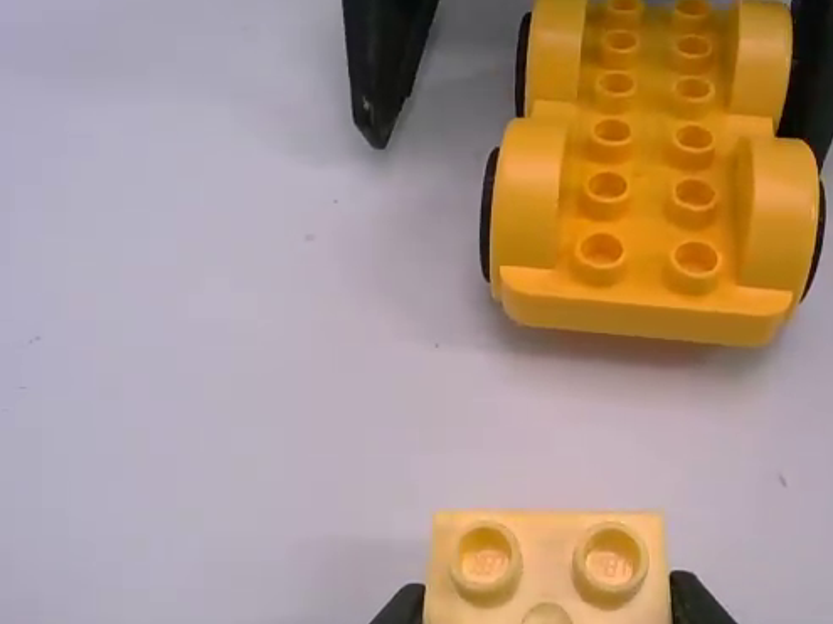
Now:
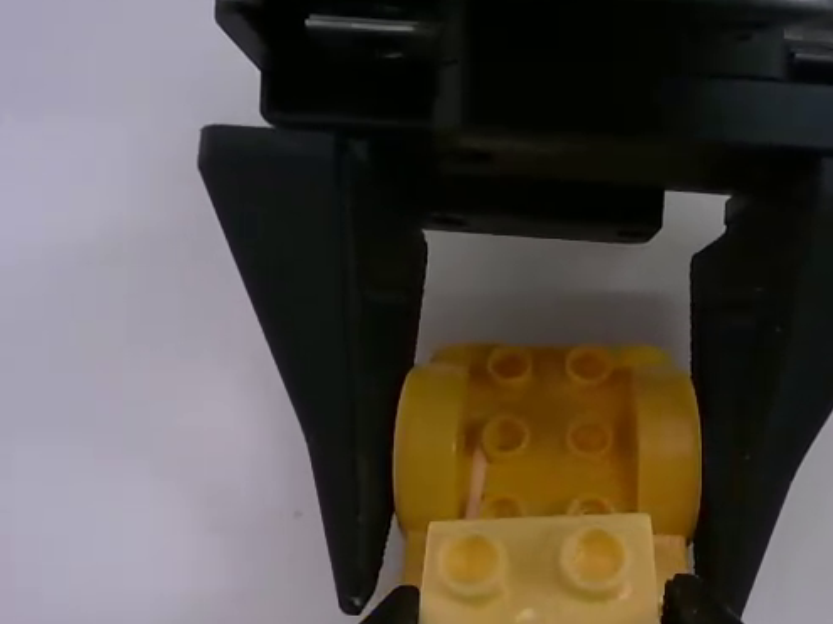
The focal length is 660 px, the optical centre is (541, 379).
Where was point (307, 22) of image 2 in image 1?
out of view
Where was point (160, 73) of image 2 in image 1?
out of view
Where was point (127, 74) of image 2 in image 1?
out of view
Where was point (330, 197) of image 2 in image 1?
out of view
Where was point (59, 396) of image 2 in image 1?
[62, 161]
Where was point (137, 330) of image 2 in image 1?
[138, 110]
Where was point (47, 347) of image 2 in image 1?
[47, 124]
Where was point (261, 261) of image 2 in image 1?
out of view
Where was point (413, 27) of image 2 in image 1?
out of view
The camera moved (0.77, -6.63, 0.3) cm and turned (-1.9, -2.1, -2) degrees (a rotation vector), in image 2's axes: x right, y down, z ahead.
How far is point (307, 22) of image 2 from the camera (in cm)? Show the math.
In image 1: out of view, so can't triangulate
Depth ≈ 9.1 cm
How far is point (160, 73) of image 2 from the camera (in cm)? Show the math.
In image 1: out of view, so can't triangulate
Depth ≈ 21.9 cm
